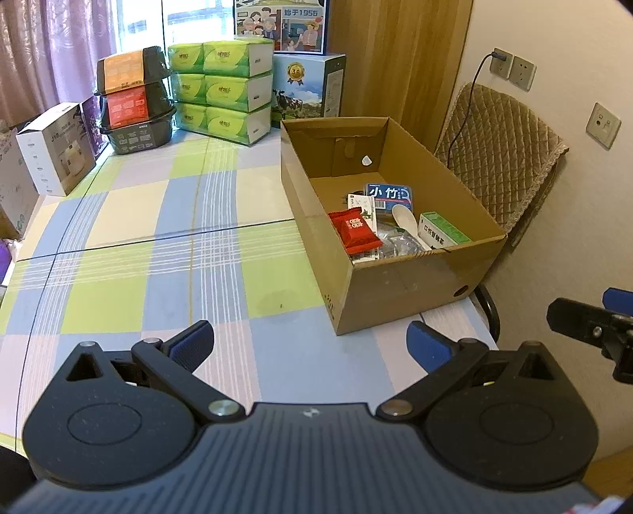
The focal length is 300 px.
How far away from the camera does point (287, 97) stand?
64.3 cm

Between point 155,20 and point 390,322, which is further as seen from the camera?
point 155,20

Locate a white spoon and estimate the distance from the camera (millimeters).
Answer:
[406, 216], 461 millimeters

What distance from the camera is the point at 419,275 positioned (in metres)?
0.296

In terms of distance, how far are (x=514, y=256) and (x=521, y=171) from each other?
0.287 m

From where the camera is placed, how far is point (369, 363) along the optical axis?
1.070 feet

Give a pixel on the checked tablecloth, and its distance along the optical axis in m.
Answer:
(159, 245), 0.431 m

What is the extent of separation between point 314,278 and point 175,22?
5.720ft

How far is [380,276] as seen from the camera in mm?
274

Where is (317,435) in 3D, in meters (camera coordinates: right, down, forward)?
(0.001, 0.036, 0.051)

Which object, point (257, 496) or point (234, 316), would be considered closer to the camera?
point (257, 496)

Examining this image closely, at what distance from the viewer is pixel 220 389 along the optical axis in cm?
29.2

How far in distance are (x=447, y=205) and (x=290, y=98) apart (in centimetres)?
45.5

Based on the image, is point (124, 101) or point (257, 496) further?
point (124, 101)

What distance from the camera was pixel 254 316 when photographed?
36.1 cm

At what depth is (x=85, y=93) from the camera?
107.1 cm

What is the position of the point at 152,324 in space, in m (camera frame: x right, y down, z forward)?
(-0.206, 0.094, 0.338)

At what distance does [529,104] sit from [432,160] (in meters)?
0.528

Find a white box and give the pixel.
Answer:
[57,153]

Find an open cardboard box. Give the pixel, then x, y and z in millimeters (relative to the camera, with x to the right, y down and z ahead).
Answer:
[399, 284], at (91, 33, 296)

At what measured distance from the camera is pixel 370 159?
573 mm

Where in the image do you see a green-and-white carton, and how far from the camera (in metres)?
(442,233), 0.384 metres

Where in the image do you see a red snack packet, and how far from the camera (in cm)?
[353,229], 34.5 cm
